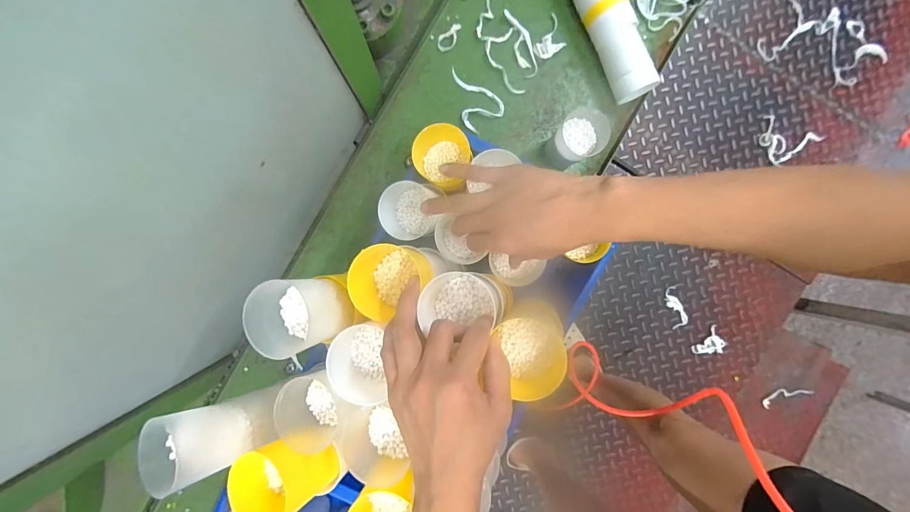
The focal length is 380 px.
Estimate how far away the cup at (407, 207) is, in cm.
45.1
